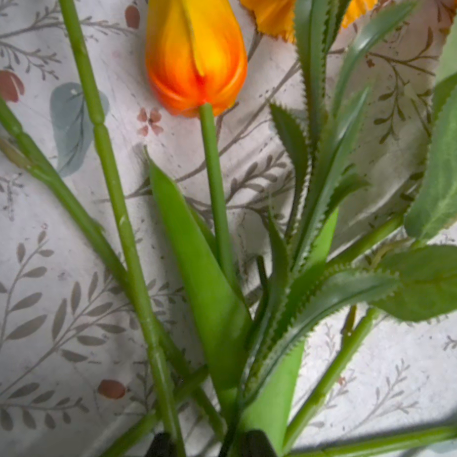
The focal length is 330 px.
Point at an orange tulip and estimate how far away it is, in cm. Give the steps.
Pixel: (197, 59)
Edge pixels: (147, 43), (242, 36)
Apparent size = √((242 - 147)² + (43 - 36)²) = 95 px
Actual size ≈ 3.0 cm
Depth = focal length × actual size / apparent size = 330 × 3.0 / 95 = 10.4 cm
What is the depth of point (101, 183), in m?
0.119
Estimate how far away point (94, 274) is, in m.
0.117
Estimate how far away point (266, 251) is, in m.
0.134
